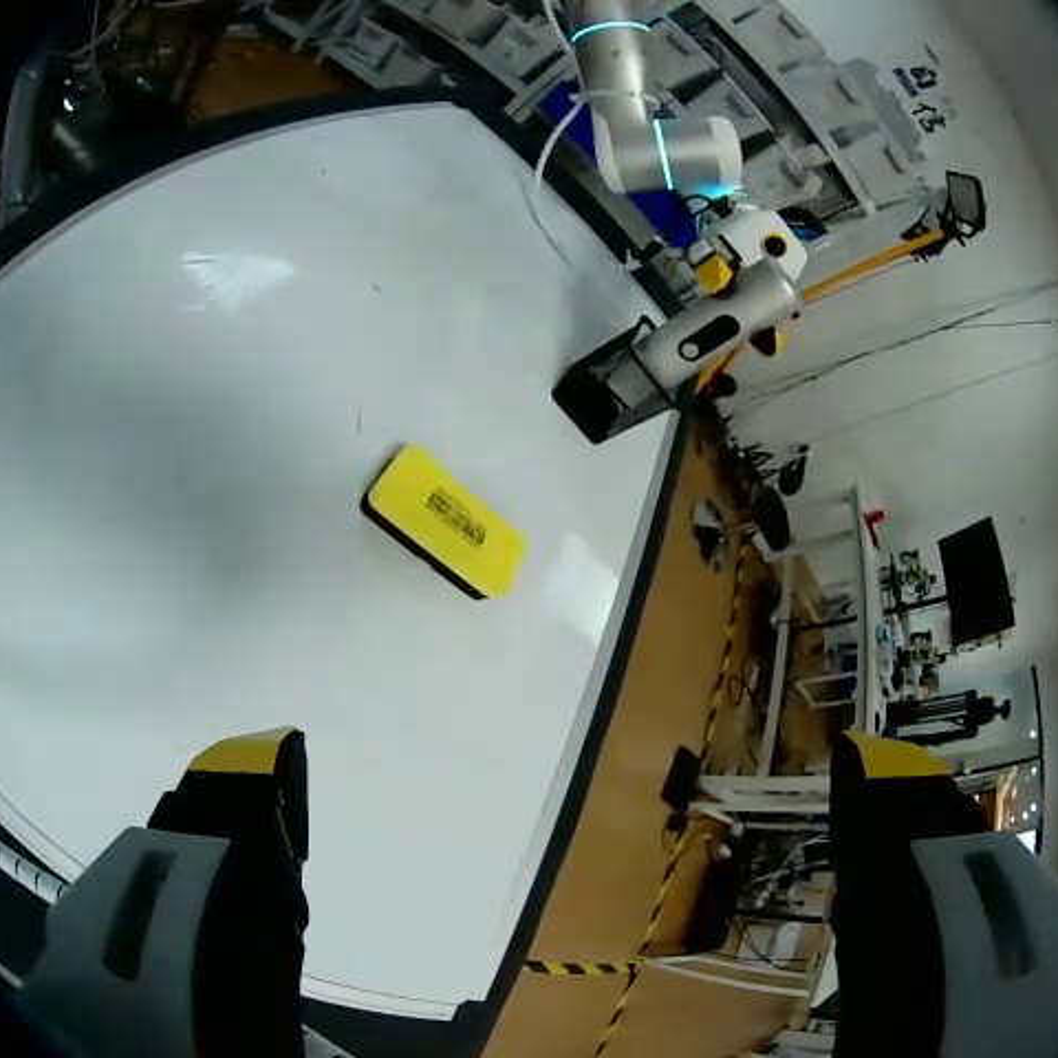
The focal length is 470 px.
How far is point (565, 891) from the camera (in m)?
1.13
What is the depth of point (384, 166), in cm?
33.9
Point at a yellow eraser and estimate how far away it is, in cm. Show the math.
Position in the image: (437, 519)
Edge pixels: (384, 472), (512, 580)
Size in the image = sqrt((512 - 384)^2 + (580 - 472)^2) = 167 px
Physical size: about 11.0 cm
Distance = focal length * physical size / size in the image = 470 * 11.0 / 167 = 31.0 cm
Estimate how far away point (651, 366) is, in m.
0.37
